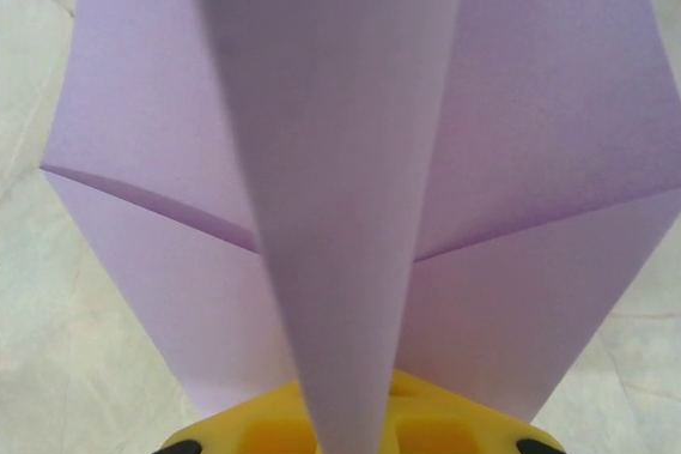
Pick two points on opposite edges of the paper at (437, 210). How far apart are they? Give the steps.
Actual size ≈ 12.7 cm
Edges: (70, 210), (678, 210)
Size in pixels = 678 − 70 = 608 px
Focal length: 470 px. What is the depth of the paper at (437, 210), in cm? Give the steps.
Distance = focal length × actual size ÷ size in pixels = 470 × 12.7 ÷ 608 = 9.8 cm
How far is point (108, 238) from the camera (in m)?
0.105
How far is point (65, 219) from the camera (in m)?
0.105
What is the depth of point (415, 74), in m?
0.092
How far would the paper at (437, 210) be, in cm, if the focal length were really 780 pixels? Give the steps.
Distance = focal length × actual size ÷ size in pixels = 780 × 12.7 ÷ 608 = 16.3 cm
